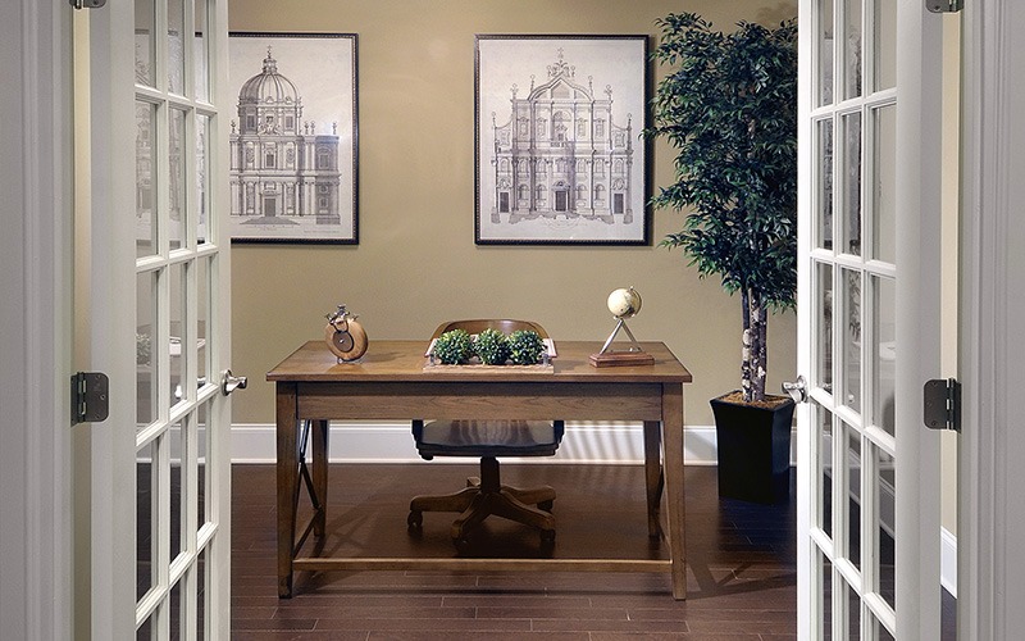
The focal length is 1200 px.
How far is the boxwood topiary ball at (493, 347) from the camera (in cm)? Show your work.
Opposite edges: (490, 328), (490, 365)
Physical size ≈ 12.9 cm
Size in pixels = 365 - 328 = 37 px
Distance from the camera = focal length · physical size / size in pixels = 1200 · 12.9 / 37 = 418.4 cm
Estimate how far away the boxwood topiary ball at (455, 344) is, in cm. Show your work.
Opposite edges: (432, 347), (473, 347)
Physical size ≈ 14.6 cm
Size in pixels = 473 - 432 = 41 px
Distance from the camera = focal length · physical size / size in pixels = 1200 · 14.6 / 41 = 427.3 cm
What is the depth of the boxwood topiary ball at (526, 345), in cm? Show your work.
Opposite edges: (508, 348), (545, 348)
Physical size ≈ 13.2 cm
Size in pixels = 545 - 508 = 37 px
Distance from the camera = focal length · physical size / size in pixels = 1200 · 13.2 / 37 = 428.1 cm
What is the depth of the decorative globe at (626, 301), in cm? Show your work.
Opposite edges: (606, 302), (642, 302)
Physical size ≈ 12.9 cm
Size in pixels = 642 - 606 = 36 px
Distance from the camera = focal length · physical size / size in pixels = 1200 · 12.9 / 36 = 430.0 cm
